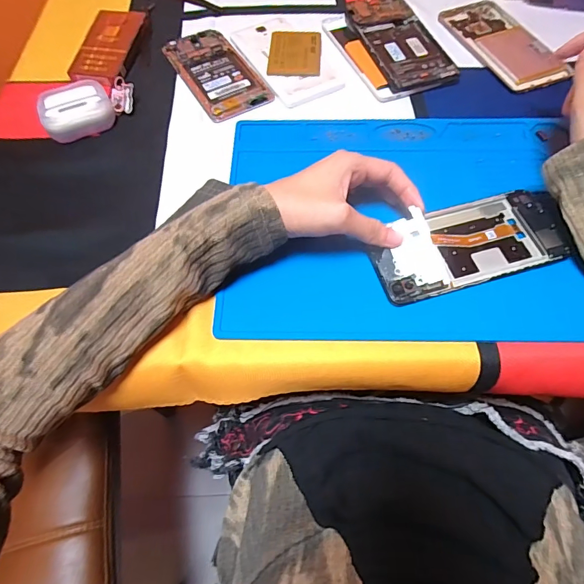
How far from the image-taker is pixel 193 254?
26.7 centimetres

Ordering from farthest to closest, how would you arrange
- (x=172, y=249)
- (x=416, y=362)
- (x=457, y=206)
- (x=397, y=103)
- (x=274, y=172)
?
1. (x=397, y=103)
2. (x=274, y=172)
3. (x=457, y=206)
4. (x=416, y=362)
5. (x=172, y=249)

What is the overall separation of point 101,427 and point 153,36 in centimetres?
51.5

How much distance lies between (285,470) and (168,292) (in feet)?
0.565

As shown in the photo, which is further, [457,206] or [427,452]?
[457,206]

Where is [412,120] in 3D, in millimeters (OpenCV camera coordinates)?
(116, -165, 390)

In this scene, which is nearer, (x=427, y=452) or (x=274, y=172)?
(x=427, y=452)

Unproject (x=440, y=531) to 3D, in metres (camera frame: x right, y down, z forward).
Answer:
(0.099, 0.160, 0.269)

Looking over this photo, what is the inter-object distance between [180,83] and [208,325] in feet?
0.937

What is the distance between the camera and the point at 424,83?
0.409 metres

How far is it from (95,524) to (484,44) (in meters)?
0.740

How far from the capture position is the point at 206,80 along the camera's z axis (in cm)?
42.6

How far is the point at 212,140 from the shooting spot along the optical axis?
38.9 centimetres

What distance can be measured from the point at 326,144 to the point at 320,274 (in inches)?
5.53

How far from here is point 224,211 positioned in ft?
0.879

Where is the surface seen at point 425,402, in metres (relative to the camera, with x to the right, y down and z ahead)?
(0.115, 0.096, 0.348)

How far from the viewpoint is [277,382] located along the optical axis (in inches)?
11.76

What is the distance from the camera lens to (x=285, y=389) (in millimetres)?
305

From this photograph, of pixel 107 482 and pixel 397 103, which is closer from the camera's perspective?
pixel 397 103

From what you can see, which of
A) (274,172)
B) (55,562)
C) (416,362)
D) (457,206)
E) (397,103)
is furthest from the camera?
(55,562)

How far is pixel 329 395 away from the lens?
37.8cm

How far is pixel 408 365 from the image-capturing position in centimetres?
29.3

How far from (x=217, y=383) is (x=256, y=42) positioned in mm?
379
